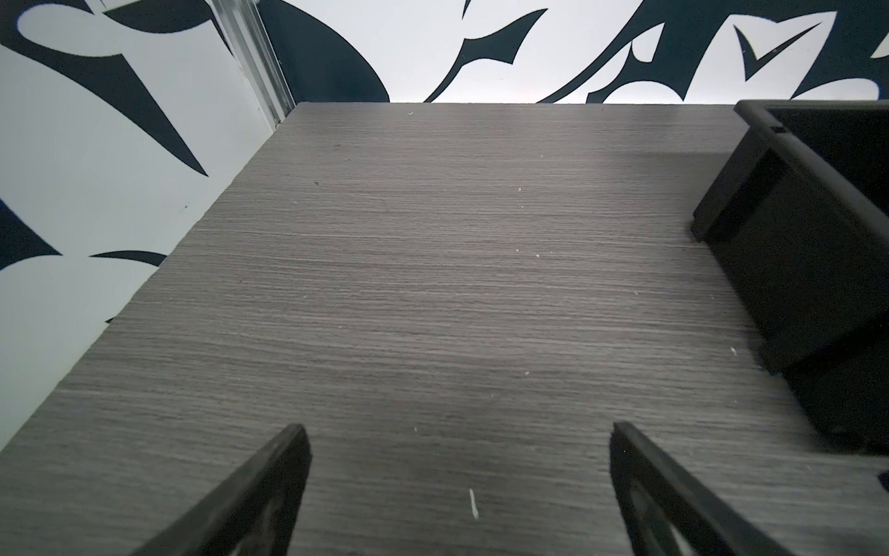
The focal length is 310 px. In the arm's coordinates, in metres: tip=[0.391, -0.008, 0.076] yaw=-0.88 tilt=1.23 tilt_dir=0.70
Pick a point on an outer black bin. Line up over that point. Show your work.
Outer black bin: at (791, 221)
Spot straight below the gripper: (457, 488)
Error right in the picture: about 0.182 m
Error up in the picture: about 0.103 m
Picture right, in the arm's axes = (cos(yaw), sin(yaw)) = (cos(-0.88), sin(-0.88)) = (0.637, -0.771)
Picture up, in the arm's axes = (-sin(yaw), cos(yaw)) = (0.771, 0.637)
Move = error right * picture right + error up * picture up = 0.182 * (0.637, -0.771) + 0.103 * (0.771, 0.637) = (0.195, -0.075) m
Goal = tip + move = (0.391, -0.008) + (0.195, -0.075) = (0.586, -0.083) m
Distance to move = sqrt(0.195^2 + (-0.075)^2) = 0.209 m
Lined up before moving (within 0.02 m)? 0.209 >= 0.02, so no
